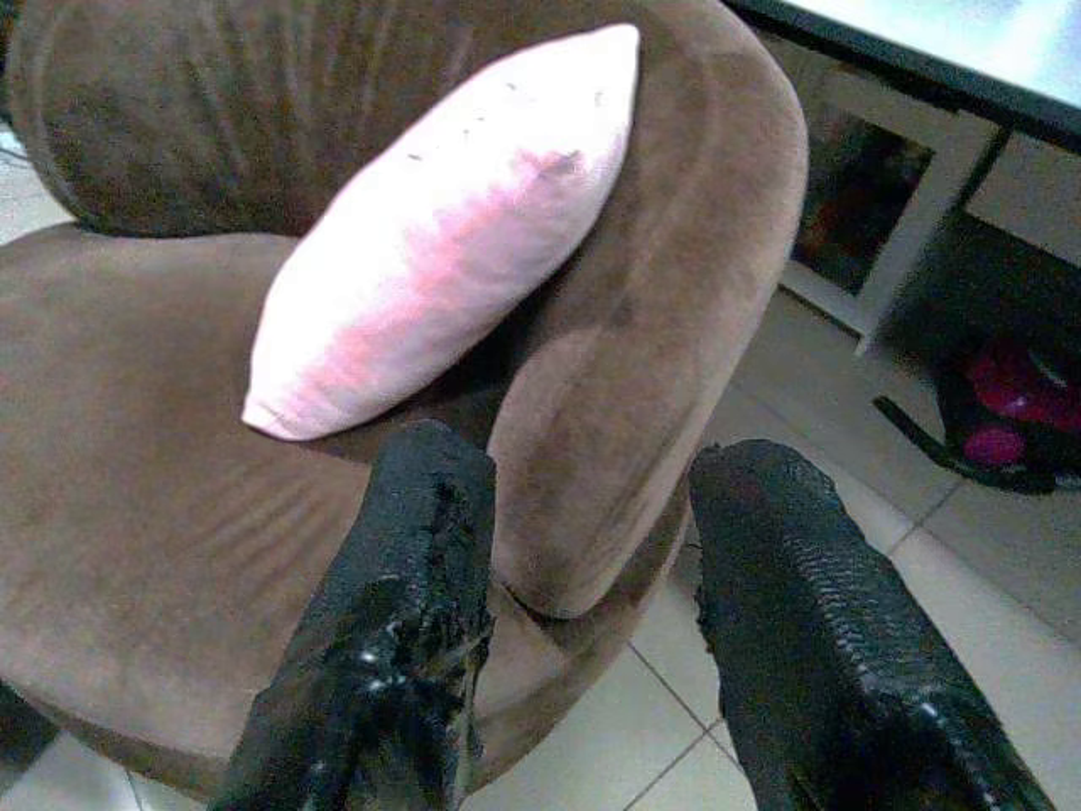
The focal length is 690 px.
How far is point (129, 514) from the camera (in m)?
0.510
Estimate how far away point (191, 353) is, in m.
0.637
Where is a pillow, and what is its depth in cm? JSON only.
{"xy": [445, 232], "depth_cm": 42.3}
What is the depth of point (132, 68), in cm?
71.8
